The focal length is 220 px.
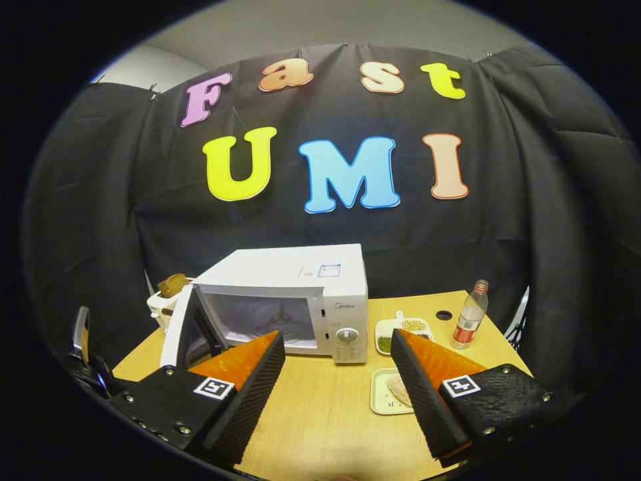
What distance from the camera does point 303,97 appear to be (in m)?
0.640

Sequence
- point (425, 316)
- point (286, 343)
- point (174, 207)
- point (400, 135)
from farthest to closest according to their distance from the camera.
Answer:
point (174, 207), point (400, 135), point (425, 316), point (286, 343)

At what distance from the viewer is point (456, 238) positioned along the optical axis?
69.7 centimetres

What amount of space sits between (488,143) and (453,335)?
820mm

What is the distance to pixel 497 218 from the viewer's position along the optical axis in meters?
0.622

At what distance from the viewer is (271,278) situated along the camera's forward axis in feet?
1.424

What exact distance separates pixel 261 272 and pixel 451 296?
2.136 ft

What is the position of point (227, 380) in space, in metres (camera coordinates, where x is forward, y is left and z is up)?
(0.074, 0.047, -0.076)

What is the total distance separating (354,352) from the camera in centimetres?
40.5

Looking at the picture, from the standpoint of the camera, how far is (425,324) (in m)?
0.522

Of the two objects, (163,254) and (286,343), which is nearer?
(286,343)

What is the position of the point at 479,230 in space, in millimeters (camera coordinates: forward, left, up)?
(670, -623, 50)

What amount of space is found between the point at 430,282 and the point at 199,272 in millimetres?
974

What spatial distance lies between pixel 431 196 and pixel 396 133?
29.4 cm

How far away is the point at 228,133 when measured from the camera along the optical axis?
0.686 meters

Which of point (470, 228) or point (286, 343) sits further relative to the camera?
point (470, 228)

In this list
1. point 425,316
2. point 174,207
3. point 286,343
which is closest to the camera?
point 286,343

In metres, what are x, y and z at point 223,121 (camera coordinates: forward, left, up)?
(0.671, 0.408, 0.550)

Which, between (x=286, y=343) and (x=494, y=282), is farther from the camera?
(x=494, y=282)

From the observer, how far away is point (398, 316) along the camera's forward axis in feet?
1.920

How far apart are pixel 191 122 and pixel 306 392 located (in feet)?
3.757

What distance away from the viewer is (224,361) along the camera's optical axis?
9.2cm

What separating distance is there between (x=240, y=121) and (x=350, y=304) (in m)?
0.829
